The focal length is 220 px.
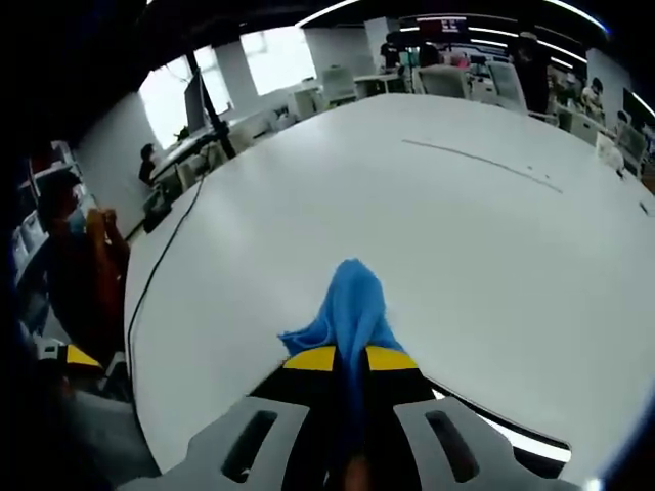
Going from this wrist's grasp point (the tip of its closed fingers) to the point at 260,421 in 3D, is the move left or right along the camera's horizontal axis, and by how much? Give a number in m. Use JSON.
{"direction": "left", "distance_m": 0.037}

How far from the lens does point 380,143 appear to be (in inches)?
13.75

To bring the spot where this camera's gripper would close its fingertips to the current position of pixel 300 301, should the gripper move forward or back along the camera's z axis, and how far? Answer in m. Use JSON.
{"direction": "forward", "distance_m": 0.037}

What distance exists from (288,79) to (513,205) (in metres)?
5.254

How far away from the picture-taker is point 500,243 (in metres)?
0.154

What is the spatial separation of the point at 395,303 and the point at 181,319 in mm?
211

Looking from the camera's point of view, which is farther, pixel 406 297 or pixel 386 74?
pixel 386 74

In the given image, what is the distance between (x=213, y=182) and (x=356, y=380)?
0.515 metres

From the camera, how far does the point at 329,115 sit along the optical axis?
63.0 cm

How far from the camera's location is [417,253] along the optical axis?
6.73 inches

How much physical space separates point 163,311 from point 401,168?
0.360 m

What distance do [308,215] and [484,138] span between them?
373mm

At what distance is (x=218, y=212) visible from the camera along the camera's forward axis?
310 millimetres

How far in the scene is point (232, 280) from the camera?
0.644 ft

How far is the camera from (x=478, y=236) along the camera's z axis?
0.166m

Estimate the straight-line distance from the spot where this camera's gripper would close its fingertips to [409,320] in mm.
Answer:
37

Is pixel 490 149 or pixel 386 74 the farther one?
pixel 386 74

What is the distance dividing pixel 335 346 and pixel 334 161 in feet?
0.980

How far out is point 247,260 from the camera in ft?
0.695

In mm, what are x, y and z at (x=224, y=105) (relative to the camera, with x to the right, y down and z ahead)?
(-2321, -2912, 3178)

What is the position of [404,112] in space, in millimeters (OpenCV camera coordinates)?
(185, -394, 506)

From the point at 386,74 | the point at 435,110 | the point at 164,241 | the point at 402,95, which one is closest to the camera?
the point at 164,241

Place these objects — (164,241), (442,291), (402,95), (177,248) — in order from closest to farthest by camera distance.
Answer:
(442,291), (177,248), (164,241), (402,95)

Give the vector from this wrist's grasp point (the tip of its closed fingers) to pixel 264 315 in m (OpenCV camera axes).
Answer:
(-0.072, -0.002, 0.034)

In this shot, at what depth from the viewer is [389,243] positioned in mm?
184

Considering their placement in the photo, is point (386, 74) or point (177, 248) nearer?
point (177, 248)

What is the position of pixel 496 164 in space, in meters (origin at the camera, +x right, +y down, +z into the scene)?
(0.237, -0.130, 0.244)
